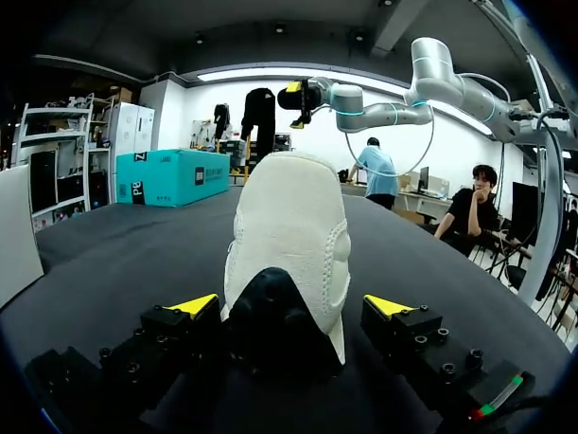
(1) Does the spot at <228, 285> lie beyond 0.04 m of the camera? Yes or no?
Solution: yes
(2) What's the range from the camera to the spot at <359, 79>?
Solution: From the lens, the spot at <359, 79> is about 2.508 m away.
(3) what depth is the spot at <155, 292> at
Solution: The spot at <155, 292> sits 0.152 m from the camera.
